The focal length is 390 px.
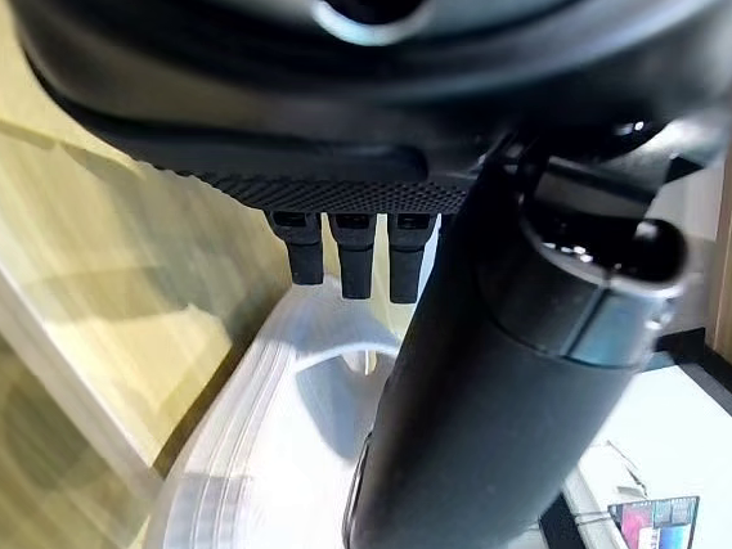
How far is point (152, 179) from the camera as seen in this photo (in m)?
0.176

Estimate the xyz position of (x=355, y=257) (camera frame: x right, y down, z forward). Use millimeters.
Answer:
(-4, -7, 174)

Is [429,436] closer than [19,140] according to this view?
Yes

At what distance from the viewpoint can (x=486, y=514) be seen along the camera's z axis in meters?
0.073

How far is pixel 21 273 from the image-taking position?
12.2cm

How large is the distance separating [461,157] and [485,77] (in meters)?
0.013

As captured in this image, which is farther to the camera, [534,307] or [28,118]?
[28,118]

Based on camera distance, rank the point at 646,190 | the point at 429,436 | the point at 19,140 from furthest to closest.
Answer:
the point at 19,140 → the point at 429,436 → the point at 646,190

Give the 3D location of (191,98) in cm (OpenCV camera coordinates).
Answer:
(-2.3, -2.3, 5.4)

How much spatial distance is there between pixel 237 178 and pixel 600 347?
6.8 centimetres

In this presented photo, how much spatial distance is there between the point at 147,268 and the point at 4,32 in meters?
0.083

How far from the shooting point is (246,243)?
0.232 m

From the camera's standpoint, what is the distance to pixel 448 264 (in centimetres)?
6.0

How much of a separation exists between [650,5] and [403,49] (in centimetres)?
2.5

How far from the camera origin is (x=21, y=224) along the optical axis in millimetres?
124

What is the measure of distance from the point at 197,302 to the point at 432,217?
0.384 feet

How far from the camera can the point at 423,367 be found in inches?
2.61

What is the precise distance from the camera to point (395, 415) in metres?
0.075

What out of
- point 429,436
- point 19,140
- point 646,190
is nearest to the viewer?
point 646,190

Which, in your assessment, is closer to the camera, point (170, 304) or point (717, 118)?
point (717, 118)

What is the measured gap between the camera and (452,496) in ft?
0.239

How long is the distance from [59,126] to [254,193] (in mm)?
98

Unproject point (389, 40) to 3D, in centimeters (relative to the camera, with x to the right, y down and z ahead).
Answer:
(0.3, -2.7, 4.6)
